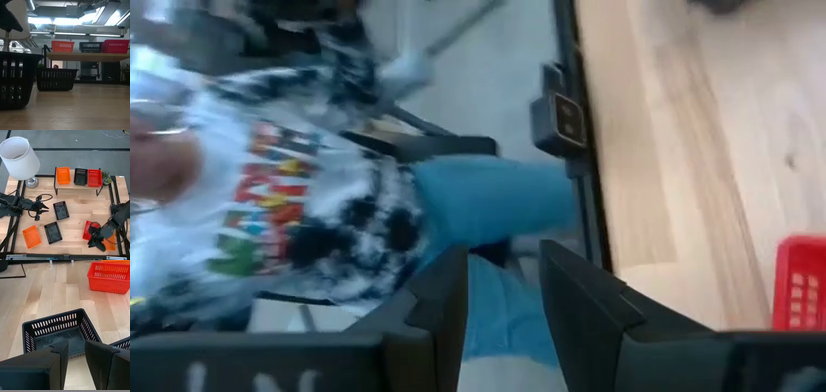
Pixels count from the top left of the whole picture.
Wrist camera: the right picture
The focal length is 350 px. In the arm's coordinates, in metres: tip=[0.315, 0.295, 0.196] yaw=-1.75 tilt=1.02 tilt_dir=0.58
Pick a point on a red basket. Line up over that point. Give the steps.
Red basket: pixel (803, 294)
Going straight down, the gripper lands at: (717, 284)
Error right in the image ≈ 0.047 m
Error up in the image ≈ -0.009 m
Image right, in the arm's axes = (cos(yaw), sin(yaw)) = (cos(-1.75), sin(-1.75)) = (-0.178, -0.984)
Image up, in the arm's axes = (-sin(yaw), cos(yaw)) = (0.984, -0.178)
Move = error right × image right + error up × image up = 0.047 × (-0.178, -0.984) + (-0.009) × (0.984, -0.178) = (-0.017, -0.045) m
Goal = tip + move = (0.315, 0.295) + (-0.017, -0.045) = (0.298, 0.250) m
Length of the move = √((-0.017)² + (-0.045)²) = 0.048 m
Lined up before moving (within 0.02 m)? 0.048 ≥ 0.02, so no
